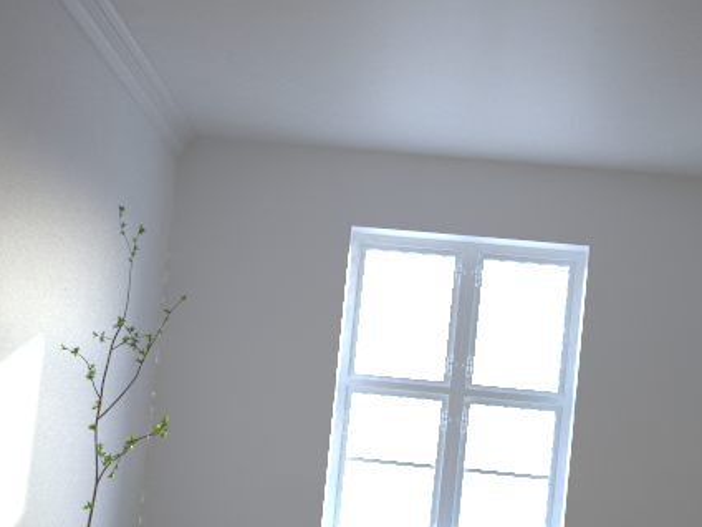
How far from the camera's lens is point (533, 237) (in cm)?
749

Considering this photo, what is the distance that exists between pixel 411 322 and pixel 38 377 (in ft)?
9.12

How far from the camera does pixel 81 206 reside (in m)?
5.79

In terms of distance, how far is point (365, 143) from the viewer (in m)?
7.43

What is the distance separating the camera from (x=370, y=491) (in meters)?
7.58

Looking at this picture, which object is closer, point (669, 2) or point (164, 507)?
point (669, 2)

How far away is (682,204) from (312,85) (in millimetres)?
2135

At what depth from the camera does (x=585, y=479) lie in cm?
728

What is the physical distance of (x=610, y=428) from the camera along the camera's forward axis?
7315mm

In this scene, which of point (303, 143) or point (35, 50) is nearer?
point (35, 50)

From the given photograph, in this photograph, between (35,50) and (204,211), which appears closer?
(35,50)

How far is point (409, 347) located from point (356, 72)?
76.4 inches

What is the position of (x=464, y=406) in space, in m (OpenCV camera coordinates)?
(0.59, 0.74, 7.59)

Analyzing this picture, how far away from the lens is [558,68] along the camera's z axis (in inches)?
233

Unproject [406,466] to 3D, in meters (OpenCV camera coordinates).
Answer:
(0.29, 1.05, 7.59)

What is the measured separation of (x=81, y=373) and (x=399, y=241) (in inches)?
90.0

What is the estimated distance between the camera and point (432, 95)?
6.45 metres

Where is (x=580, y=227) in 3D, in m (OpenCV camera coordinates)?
(1.15, -0.17, 7.48)

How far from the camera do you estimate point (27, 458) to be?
5262mm

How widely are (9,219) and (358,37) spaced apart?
1.62m

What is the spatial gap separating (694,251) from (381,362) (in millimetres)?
1673
